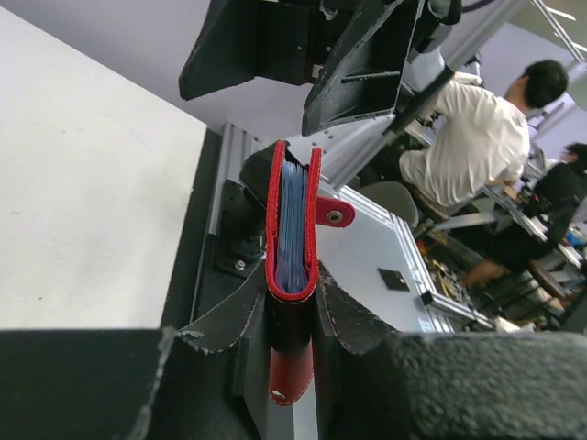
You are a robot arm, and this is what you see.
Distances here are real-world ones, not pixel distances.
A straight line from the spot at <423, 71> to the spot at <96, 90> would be 49.3 centimetres long.
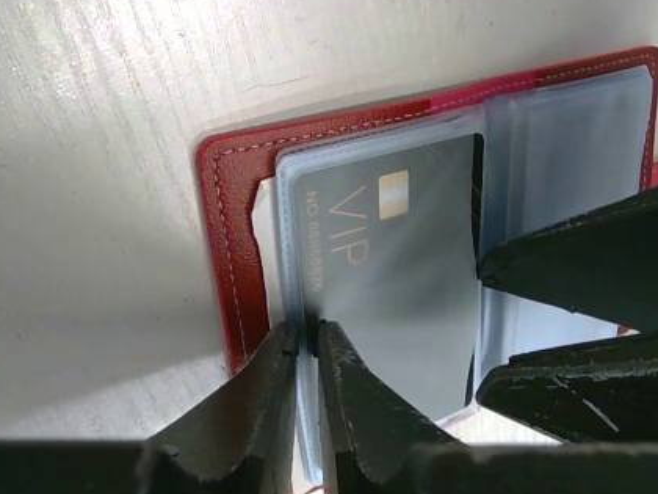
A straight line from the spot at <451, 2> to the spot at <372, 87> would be 3.0 centimetres long.
